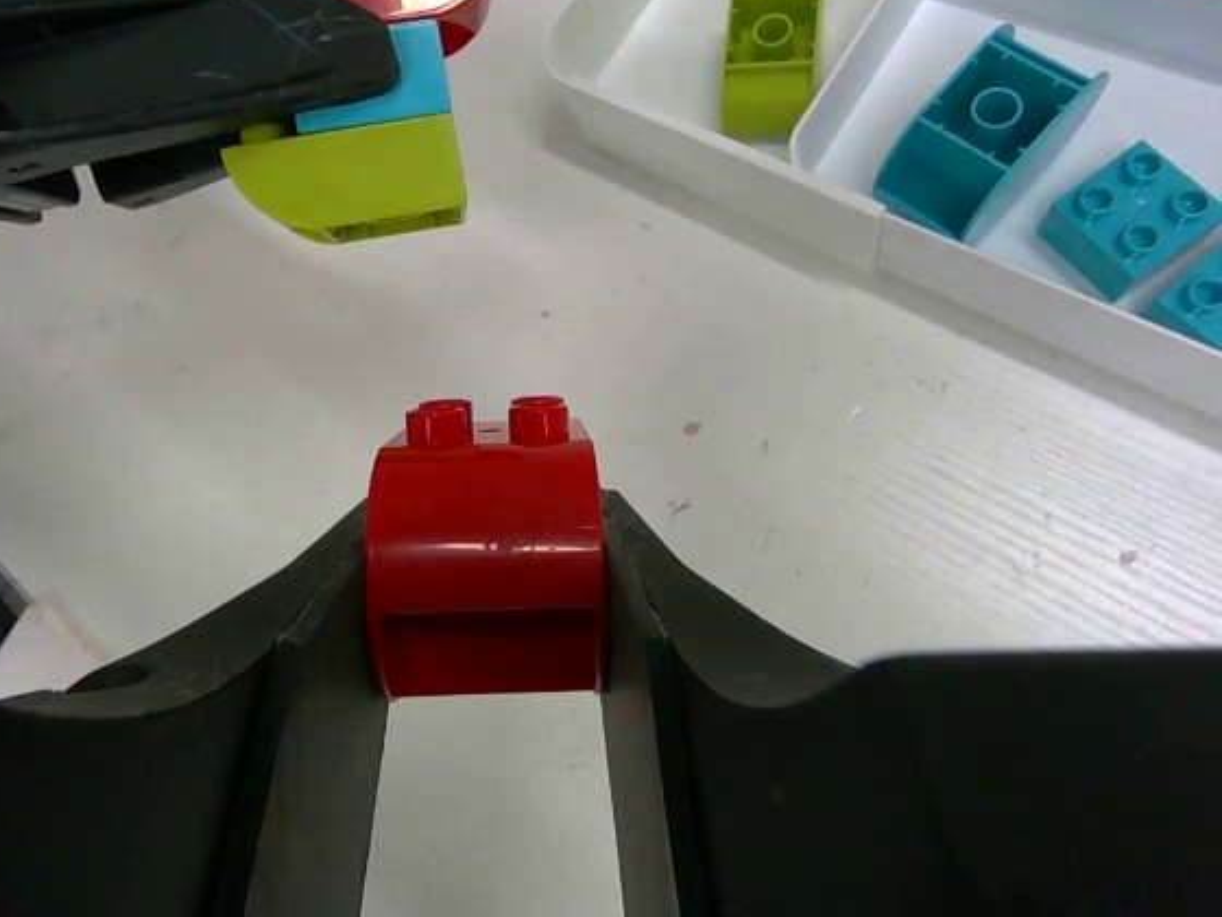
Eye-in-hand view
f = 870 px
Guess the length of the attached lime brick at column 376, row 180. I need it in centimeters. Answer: 4.5 cm
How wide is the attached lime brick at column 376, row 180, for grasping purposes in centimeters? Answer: 2.4 cm
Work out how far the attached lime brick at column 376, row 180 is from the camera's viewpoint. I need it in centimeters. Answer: 17.5 cm
